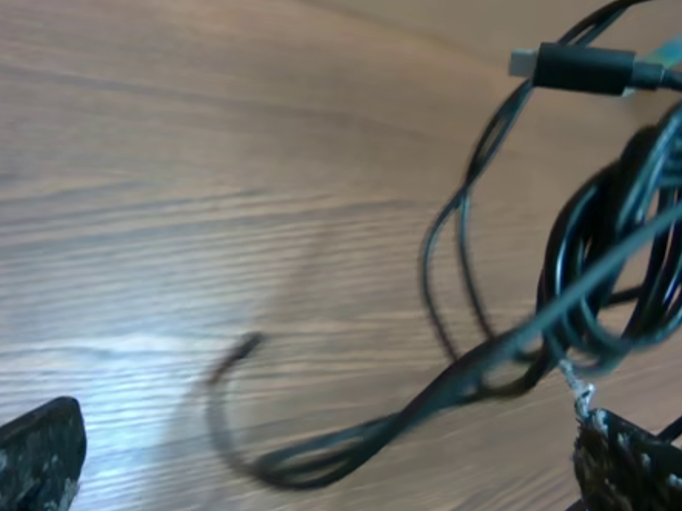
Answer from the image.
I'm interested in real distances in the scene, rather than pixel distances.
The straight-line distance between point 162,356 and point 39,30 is 278 mm.
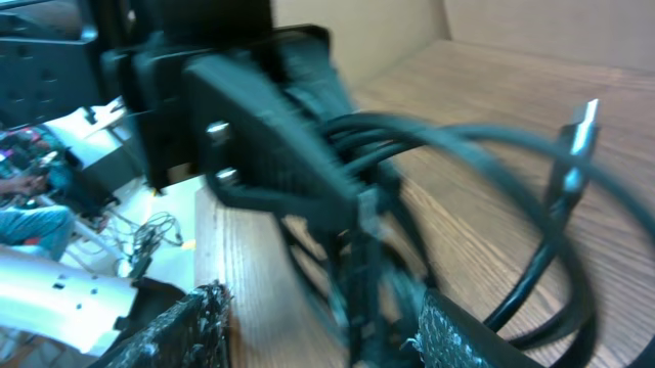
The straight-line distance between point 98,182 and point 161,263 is 1858 mm.
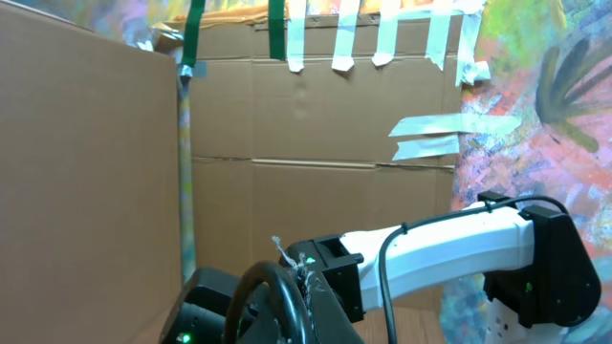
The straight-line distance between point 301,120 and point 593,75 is 760 mm.
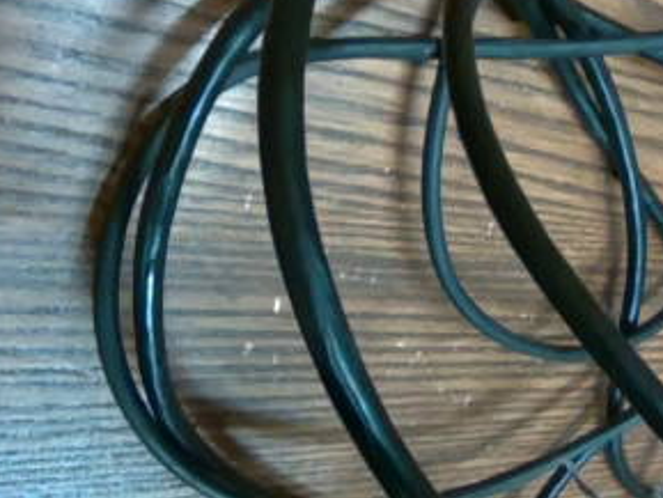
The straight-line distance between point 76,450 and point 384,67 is 96 mm.
